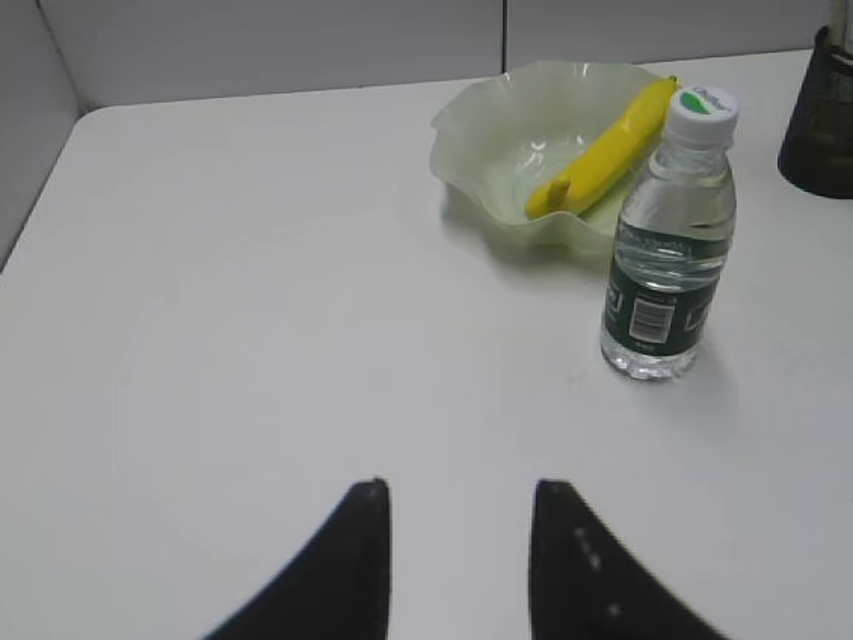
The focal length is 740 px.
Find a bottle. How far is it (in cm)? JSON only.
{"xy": [675, 227], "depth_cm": 36.5}
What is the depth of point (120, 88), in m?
0.687
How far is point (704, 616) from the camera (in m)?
0.349
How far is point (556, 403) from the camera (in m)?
0.437
